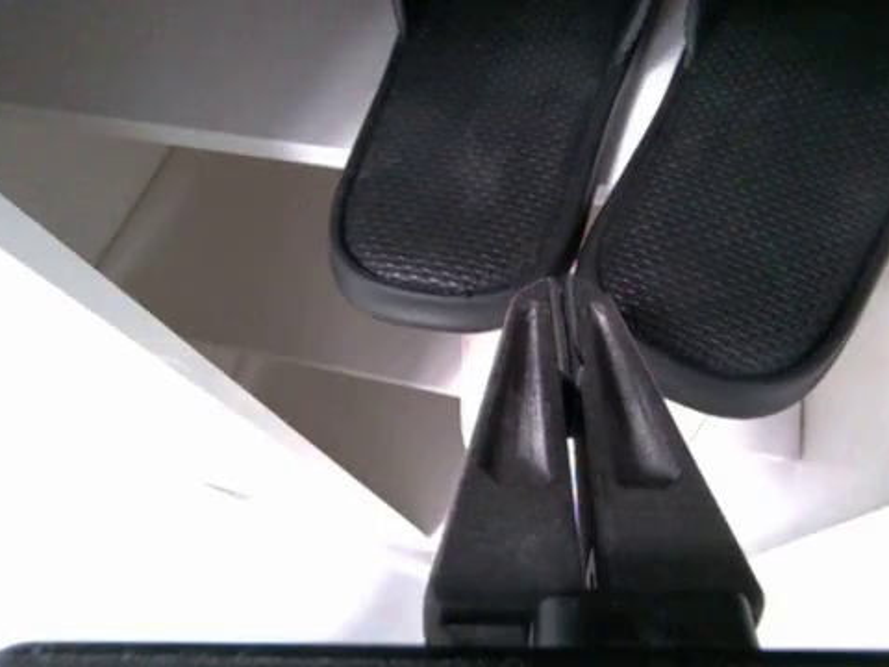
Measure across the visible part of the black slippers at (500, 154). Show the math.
True size: about 8.3 cm
Edges: (372, 111), (591, 185)
Size in pixels = sqrt((591 - 372)^2 + (185 - 111)^2) = 231 px
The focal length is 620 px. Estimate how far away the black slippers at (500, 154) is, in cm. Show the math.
Distance = focal length * true size / size in pixels = 620 * 8.3 / 231 = 22.3 cm
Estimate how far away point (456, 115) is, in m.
0.213
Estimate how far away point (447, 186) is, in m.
0.202
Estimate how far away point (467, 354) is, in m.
0.427
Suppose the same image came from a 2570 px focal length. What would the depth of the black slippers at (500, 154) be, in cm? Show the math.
Distance = focal length * true size / size in pixels = 2570 * 8.3 / 231 = 92.3 cm
